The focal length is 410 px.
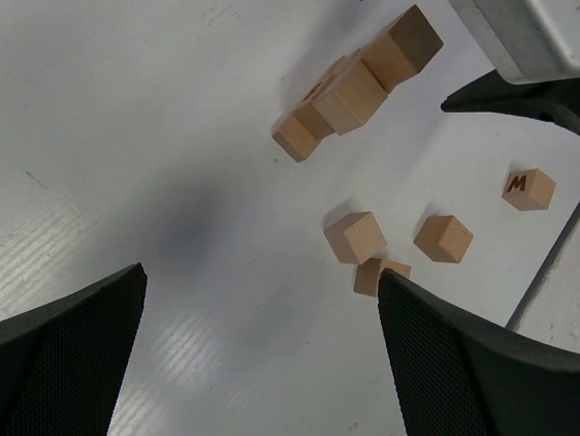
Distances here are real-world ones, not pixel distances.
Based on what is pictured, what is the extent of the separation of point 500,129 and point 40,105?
405mm

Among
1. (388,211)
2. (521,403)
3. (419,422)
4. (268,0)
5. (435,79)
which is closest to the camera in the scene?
(521,403)

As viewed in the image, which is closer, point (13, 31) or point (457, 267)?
point (13, 31)

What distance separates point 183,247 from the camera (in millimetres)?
277

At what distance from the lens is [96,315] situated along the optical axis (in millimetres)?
108

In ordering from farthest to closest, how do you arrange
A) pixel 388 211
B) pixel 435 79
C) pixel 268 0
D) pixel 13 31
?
pixel 435 79
pixel 388 211
pixel 268 0
pixel 13 31

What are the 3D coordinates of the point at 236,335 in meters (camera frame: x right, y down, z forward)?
(-0.039, 0.085, 0.290)

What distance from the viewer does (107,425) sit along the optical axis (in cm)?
11.6

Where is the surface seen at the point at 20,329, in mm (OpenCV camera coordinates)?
(-59, 24, 84)

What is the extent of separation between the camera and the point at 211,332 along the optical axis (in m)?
0.282

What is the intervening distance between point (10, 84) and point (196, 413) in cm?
24.4

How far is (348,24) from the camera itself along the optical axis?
345 millimetres

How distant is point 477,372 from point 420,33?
216 millimetres

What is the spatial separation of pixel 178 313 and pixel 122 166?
0.346ft

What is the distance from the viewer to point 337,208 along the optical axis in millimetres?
331

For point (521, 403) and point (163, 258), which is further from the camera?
point (163, 258)

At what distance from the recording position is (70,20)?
25.5 centimetres

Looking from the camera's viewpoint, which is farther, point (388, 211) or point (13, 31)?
point (388, 211)

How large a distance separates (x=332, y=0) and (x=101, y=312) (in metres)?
0.321

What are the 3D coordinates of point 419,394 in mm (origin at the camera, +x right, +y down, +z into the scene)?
(34, 46, 106)

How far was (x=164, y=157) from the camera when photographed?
27.5 cm

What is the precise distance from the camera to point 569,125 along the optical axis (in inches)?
7.24

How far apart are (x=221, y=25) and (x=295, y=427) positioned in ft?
1.007
